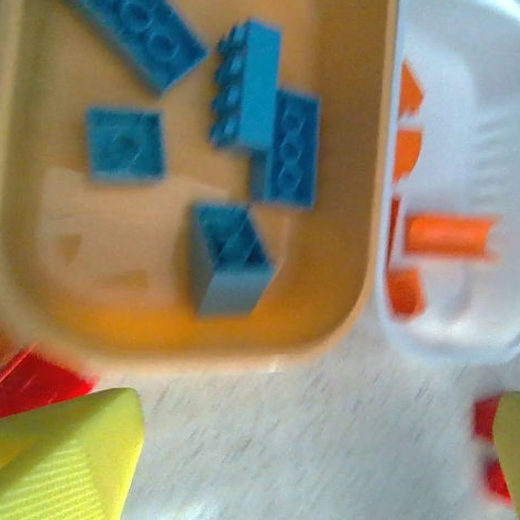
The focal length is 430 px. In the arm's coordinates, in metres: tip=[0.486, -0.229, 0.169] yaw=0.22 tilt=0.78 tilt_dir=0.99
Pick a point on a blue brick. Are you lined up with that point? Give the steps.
Blue brick: at (247, 74)
Spot straight below the gripper: (185, 349)
Error right in the picture ≈ 0.035 m
Error up in the picture ≈ 0.129 m
Picture right, in the arm's axes = (cos(yaw), sin(yaw)) = (cos(0.22), sin(0.22)) = (0.976, 0.218)
Picture up, in the arm's axes = (-sin(yaw), cos(yaw)) = (-0.218, 0.976)
Move = error right × picture right + error up × picture up = 0.035 × (0.976, 0.218) + 0.129 × (-0.218, 0.976) = (0.006, 0.134) m
New position = tip + move = (0.486, -0.229) + (0.006, 0.134) = (0.492, -0.095) m
Distance to move = √(0.006² + 0.134²) = 0.134 m
Lined up (within 0.02 m)? 0.134 ≥ 0.02, so no
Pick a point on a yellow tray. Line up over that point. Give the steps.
Yellow tray: at (78, 266)
Spot straight below the gripper: (185, 349)
Error right in the picture ≈ -0.034 m
Error up in the picture ≈ 0.033 m
Picture right, in the arm's axes = (cos(yaw), sin(yaw)) = (cos(0.22), sin(0.22)) = (0.976, 0.218)
Picture up, in the arm's axes = (-sin(yaw), cos(yaw)) = (-0.218, 0.976)
Move = error right × picture right + error up × picture up = -0.034 × (0.976, 0.218) + 0.033 × (-0.218, 0.976) = (-0.040, 0.025) m
New position = tip + move = (0.486, -0.229) + (-0.040, 0.025) = (0.446, -0.204) m
Distance to move = √((-0.040)² + 0.025²) = 0.047 m
Lined up already (within 0.02 m)? 0.047 ≥ 0.02, so no
